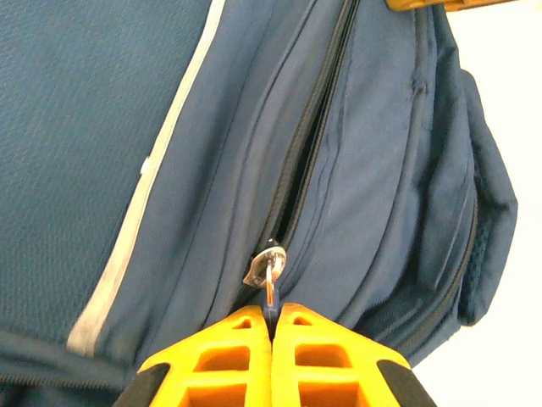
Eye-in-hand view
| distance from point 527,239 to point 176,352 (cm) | 24.0 |
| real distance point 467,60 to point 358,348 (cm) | 28.3 |
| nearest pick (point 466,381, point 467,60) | point 466,381 |
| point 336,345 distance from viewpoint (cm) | 7.1 |
